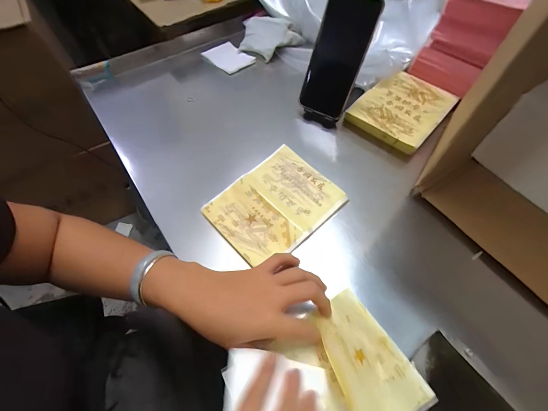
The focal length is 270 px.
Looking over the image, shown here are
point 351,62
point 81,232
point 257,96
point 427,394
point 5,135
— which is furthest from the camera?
point 5,135

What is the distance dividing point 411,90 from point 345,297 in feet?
1.244

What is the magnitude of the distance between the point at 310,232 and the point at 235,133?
50.2 centimetres

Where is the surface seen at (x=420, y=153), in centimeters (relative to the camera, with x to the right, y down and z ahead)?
(22.9, -8.1, 41.8)

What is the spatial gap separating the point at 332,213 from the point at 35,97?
0.811m

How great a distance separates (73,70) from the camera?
0.477m

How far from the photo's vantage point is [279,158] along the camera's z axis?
40.4cm

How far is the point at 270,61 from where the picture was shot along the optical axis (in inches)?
21.30

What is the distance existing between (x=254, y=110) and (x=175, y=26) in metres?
0.245

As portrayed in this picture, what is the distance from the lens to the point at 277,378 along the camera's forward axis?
23.7 centimetres

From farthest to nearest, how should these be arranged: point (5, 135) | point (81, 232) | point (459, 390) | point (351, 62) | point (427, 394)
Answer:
point (5, 135) > point (351, 62) > point (459, 390) > point (81, 232) > point (427, 394)

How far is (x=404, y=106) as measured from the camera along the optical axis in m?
0.437

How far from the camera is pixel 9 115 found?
0.688m

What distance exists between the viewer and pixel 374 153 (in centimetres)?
43.6

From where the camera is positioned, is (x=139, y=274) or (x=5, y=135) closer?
(x=139, y=274)

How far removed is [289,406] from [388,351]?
10.6 centimetres

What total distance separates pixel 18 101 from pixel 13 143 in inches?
5.91

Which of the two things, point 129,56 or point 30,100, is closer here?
point 129,56

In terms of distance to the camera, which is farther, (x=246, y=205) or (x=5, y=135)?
(x=5, y=135)

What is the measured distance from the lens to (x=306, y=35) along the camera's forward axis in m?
0.570

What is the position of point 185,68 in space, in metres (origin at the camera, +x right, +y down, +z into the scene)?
(-0.187, -0.289, 0.565)

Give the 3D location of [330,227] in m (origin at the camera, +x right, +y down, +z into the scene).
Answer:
(0.111, 0.043, 0.523)

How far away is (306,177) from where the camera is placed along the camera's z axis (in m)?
0.383
